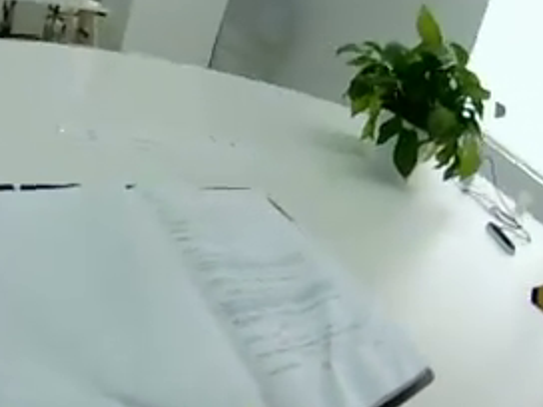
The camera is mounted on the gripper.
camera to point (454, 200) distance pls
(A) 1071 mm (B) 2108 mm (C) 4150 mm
A
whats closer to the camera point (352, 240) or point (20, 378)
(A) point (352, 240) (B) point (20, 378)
B
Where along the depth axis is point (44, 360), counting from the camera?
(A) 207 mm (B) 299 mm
A
